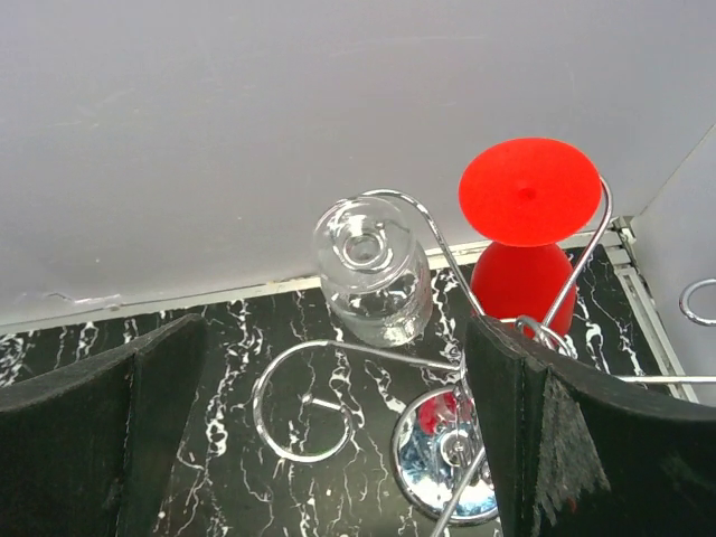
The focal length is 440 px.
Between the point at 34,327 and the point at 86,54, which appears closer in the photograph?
the point at 86,54

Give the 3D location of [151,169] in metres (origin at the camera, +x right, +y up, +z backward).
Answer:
(-0.209, 0.104, -0.440)

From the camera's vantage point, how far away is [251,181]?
0.474m

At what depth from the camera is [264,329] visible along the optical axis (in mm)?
585

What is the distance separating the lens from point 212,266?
0.592 m

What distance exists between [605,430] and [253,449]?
50.6cm

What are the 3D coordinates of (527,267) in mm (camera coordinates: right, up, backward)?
(112, 3, -290)

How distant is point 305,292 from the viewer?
0.606 meters

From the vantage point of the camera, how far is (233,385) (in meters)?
0.551

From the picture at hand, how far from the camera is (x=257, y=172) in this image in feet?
1.523

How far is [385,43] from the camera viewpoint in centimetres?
36.3

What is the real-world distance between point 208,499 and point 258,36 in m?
0.473

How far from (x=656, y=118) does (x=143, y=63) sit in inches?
19.81

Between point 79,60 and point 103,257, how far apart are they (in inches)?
10.86

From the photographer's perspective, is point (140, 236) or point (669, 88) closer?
point (669, 88)

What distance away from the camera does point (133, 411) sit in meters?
0.097
